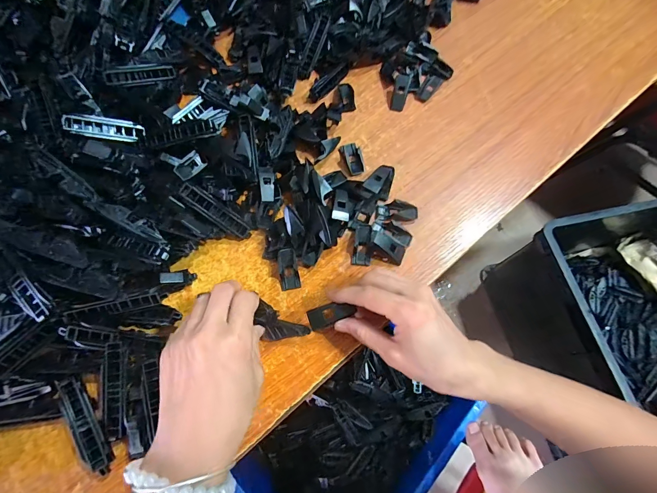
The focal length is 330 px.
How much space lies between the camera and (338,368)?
0.295 m

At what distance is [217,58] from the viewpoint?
0.427m

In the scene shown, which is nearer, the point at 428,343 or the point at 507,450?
the point at 428,343

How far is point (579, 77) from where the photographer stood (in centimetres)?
41.8

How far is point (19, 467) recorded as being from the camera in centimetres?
26.8

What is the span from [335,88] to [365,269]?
235 mm

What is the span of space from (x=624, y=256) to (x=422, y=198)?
798mm

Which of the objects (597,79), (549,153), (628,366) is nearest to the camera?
(549,153)

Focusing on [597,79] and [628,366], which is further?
[628,366]

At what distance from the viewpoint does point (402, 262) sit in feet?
1.081

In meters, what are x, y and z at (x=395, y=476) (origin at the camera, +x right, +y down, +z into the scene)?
(0.112, 0.386, 0.556)

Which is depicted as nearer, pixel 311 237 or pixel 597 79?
pixel 311 237

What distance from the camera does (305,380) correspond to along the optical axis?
29.3 centimetres

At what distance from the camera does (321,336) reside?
0.306 metres

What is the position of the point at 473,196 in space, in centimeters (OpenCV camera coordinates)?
(15.8, -5.4, 36.1)

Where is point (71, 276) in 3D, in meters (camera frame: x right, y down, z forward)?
(-0.213, 0.025, 0.274)

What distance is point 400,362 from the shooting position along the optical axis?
0.253 meters

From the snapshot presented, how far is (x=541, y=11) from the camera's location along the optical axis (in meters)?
0.467

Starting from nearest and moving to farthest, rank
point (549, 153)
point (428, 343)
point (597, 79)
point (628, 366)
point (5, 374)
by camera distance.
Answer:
point (428, 343) < point (5, 374) < point (549, 153) < point (597, 79) < point (628, 366)

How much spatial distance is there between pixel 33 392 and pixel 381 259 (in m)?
0.323

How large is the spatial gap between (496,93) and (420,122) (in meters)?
0.107

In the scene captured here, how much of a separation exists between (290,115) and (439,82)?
0.638ft

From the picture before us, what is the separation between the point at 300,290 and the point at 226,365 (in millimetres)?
123
